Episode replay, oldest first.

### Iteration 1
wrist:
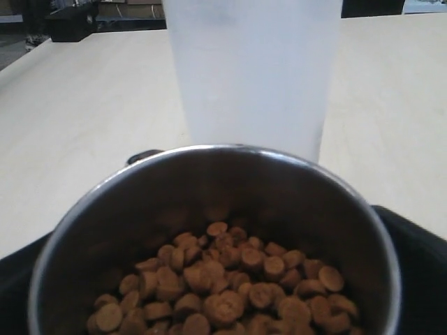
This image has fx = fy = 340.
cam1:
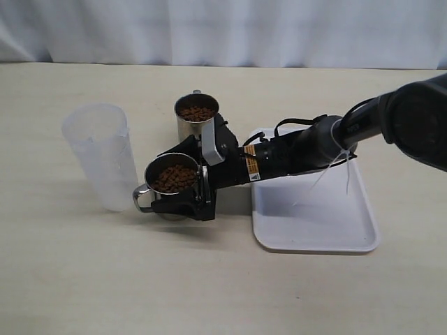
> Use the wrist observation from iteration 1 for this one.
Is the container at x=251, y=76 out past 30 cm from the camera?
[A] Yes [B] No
B

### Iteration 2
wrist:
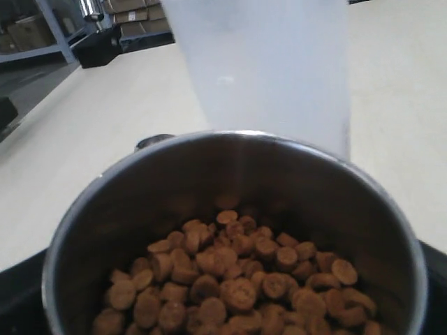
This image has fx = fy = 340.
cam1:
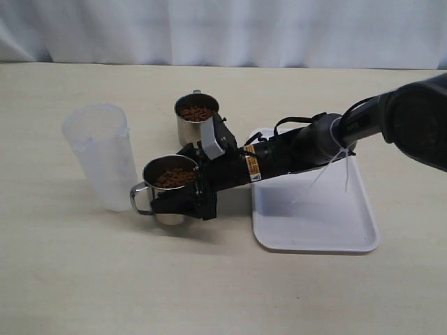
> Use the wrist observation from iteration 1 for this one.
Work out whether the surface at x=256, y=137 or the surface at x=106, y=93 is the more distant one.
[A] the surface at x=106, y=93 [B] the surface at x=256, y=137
A
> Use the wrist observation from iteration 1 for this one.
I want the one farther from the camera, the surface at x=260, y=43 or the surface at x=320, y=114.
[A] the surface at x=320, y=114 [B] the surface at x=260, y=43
A
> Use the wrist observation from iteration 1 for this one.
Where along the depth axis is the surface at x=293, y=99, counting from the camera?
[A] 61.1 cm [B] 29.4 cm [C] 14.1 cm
C
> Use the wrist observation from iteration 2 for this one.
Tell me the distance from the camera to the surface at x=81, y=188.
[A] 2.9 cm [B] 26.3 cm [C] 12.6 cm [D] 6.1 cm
B
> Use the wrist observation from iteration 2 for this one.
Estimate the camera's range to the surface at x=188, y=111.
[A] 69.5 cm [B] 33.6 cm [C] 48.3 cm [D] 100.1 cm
B
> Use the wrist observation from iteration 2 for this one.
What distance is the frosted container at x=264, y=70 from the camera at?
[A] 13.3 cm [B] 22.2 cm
A
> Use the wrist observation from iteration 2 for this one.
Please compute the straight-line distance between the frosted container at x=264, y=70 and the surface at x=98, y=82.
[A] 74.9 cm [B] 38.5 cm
B
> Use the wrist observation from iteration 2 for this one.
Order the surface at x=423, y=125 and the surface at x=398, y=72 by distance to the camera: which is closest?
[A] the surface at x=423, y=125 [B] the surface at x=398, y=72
A
